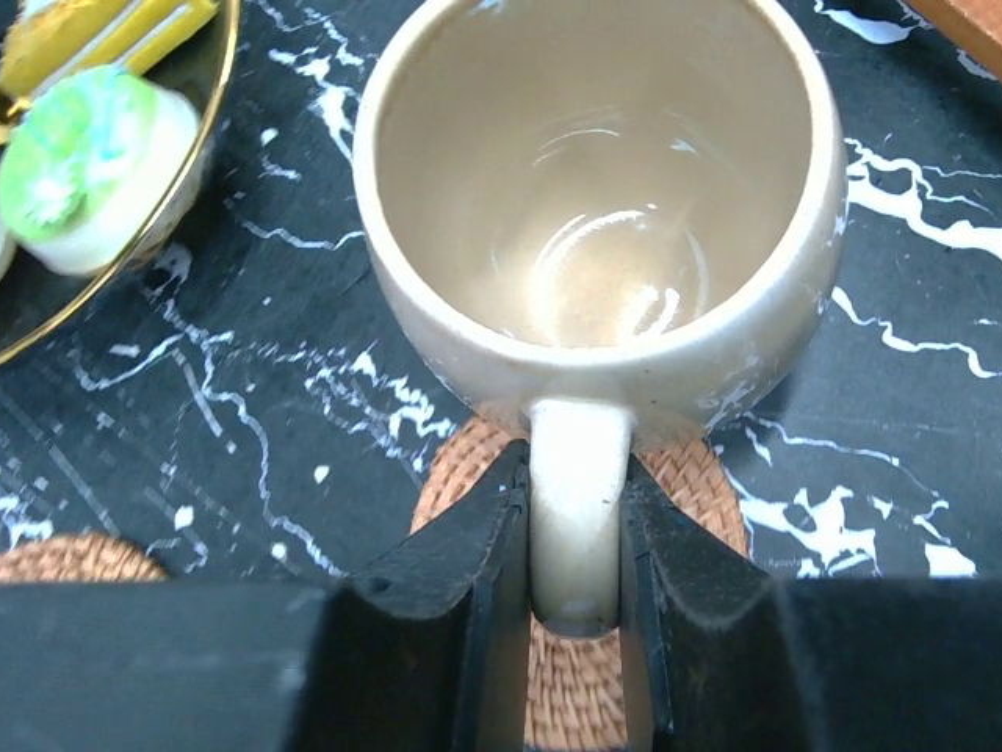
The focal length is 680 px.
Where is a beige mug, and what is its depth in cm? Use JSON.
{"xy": [600, 157], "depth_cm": 16.8}
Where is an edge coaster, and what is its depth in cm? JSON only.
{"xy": [572, 712], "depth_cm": 18.1}
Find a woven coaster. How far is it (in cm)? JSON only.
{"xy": [88, 556], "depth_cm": 21.3}
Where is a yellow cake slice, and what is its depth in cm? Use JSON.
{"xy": [69, 35], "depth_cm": 22.7}
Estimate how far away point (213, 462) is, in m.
0.218
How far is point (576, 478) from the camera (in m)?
0.115
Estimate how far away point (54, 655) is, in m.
0.031
